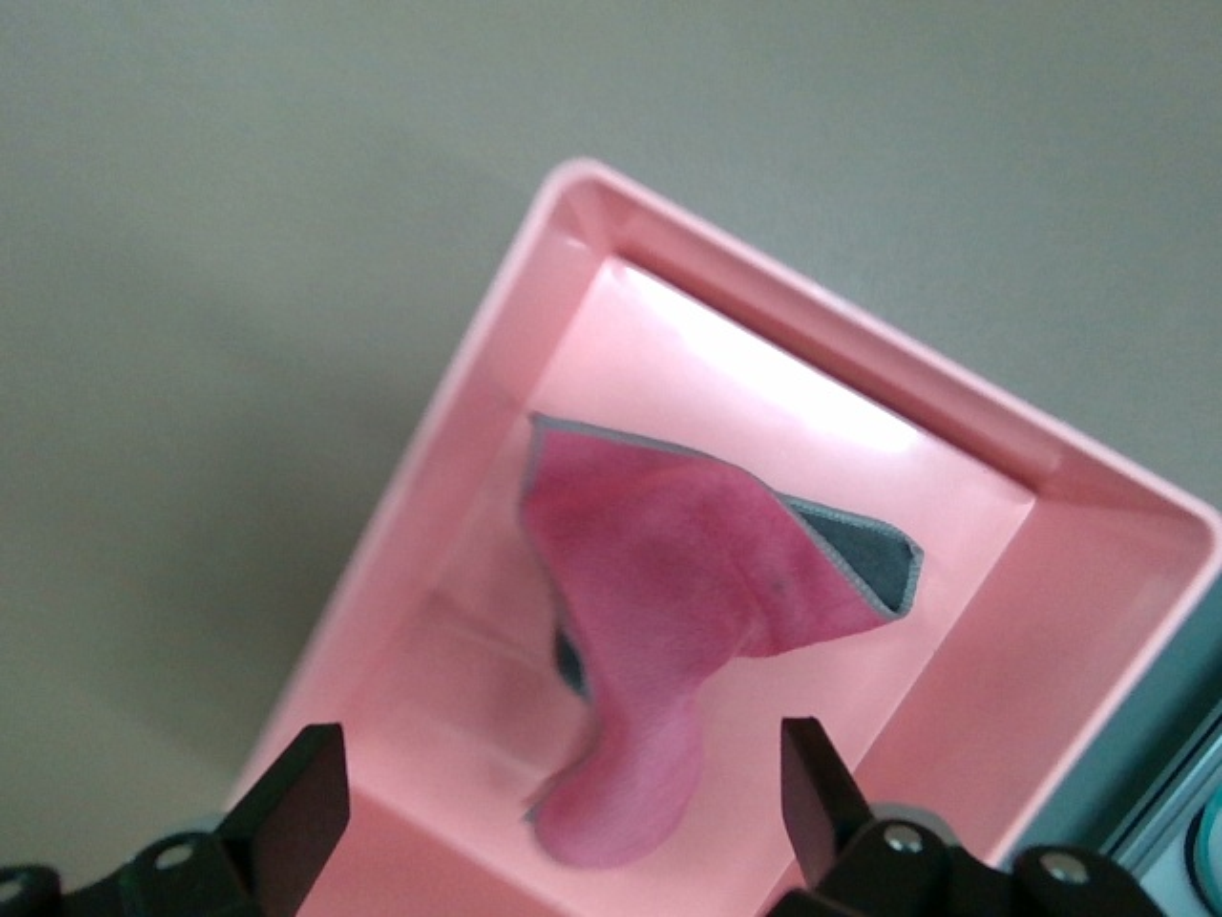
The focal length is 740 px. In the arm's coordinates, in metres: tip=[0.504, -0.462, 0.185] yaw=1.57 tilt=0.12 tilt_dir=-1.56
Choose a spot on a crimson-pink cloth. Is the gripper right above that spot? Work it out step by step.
Crimson-pink cloth: pixel (680, 564)
Going straight down, the gripper lands at: (629, 558)
Error right in the image ≈ 0.022 m
Error up in the image ≈ -0.002 m
Image right, in the arm's axes = (cos(yaw), sin(yaw)) = (cos(1.57), sin(1.57)) = (0.001, 1.000)
Image up, in the arm's axes = (-sin(yaw), cos(yaw)) = (-1.000, 0.001)
Move = error right · image right + error up · image up = 0.022 · (0.001, 1.000) + (-0.002) · (-1.000, 0.001) = (0.002, 0.022) m
Target = tip + move = (0.504, -0.462) + (0.002, 0.022) = (0.506, -0.440) m
Distance to move = √(0.002² + 0.022²) = 0.022 m
Lined up (within 0.02 m)? 0.022 ≥ 0.02, so no
